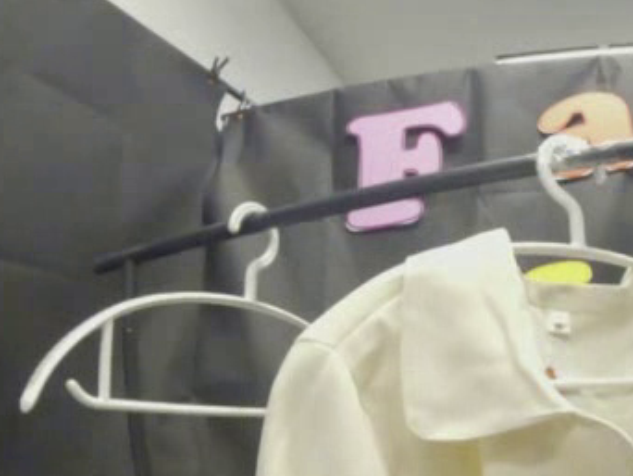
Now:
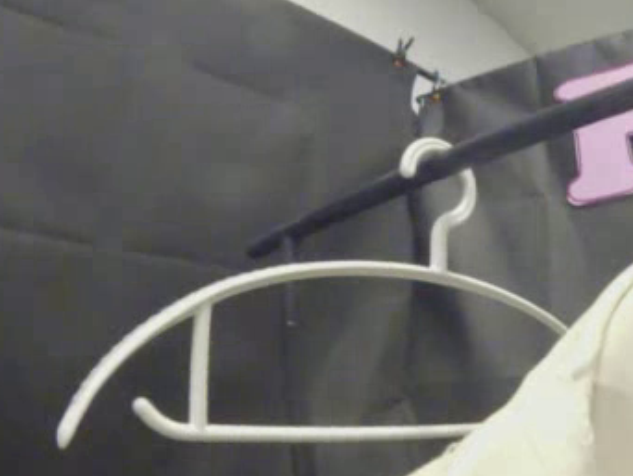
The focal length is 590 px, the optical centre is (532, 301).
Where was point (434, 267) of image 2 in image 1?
[247, 297]
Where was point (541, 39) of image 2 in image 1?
[346, 66]
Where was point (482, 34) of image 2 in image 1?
[293, 54]
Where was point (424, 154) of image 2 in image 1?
[249, 213]
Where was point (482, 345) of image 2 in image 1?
[261, 354]
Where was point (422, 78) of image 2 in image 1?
[230, 97]
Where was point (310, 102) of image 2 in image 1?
[129, 116]
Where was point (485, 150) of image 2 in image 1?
[283, 217]
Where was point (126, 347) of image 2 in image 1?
[59, 348]
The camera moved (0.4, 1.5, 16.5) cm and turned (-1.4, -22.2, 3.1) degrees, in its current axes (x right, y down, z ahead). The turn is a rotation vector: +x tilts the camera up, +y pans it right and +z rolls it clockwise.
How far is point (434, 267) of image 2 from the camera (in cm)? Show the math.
Same point in image 1: (247, 297)
Lens distortion: too large to triangulate
Depth: about 34.5 cm
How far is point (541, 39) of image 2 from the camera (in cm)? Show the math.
Same point in image 1: (346, 66)
Lens distortion: too large to triangulate
Depth: about 262.3 cm
